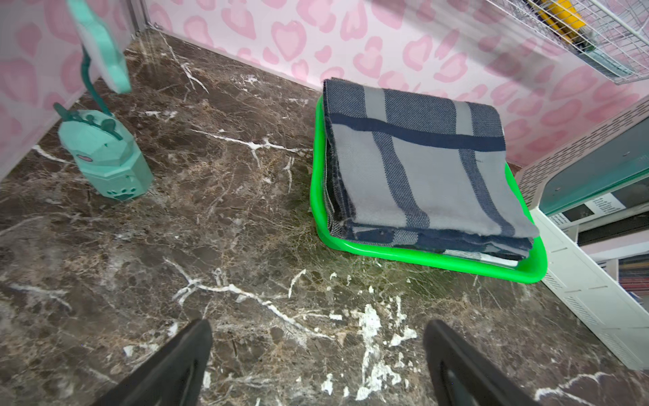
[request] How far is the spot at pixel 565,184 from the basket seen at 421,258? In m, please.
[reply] 0.353 meters
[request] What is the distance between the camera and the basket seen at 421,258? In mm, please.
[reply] 276 millimeters
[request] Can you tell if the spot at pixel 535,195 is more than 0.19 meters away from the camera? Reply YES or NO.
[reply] YES
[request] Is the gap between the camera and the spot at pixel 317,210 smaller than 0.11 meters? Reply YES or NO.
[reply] NO
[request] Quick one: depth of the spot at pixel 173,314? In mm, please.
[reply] 253 millimeters
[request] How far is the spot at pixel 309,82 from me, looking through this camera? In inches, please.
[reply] 20.9 inches
